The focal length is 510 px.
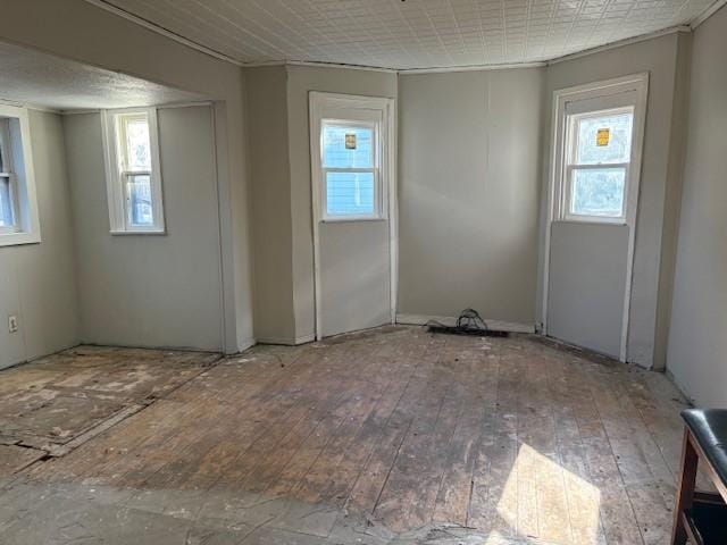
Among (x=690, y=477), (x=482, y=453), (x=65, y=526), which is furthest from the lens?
(x=482, y=453)

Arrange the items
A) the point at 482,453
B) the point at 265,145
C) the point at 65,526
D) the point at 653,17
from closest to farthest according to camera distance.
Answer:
the point at 65,526 < the point at 482,453 < the point at 653,17 < the point at 265,145

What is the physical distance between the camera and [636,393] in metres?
3.39

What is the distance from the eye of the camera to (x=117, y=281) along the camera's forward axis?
15.0ft

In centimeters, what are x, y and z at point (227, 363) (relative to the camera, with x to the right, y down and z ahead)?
(-110, 74, 412)

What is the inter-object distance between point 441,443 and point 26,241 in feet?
12.0

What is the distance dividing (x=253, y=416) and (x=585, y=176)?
3.26 m

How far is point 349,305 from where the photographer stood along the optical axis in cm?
486

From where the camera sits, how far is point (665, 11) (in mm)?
3156

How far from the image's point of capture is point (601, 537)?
200cm

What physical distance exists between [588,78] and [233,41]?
2777mm

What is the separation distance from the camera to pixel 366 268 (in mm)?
4902

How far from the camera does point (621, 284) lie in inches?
156

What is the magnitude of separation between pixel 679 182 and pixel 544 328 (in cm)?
171

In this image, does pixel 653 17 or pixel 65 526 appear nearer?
pixel 65 526

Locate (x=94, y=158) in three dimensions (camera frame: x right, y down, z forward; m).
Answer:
(-2.33, -0.99, 4.41)

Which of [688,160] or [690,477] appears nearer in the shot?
[690,477]

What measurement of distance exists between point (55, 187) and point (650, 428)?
4.83 metres

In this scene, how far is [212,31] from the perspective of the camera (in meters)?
3.37

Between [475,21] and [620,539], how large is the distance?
300cm

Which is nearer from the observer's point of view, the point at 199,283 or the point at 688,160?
the point at 688,160

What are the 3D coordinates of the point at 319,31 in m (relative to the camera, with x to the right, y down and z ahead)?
(-0.30, -1.65, 3.47)

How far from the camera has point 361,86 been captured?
181 inches
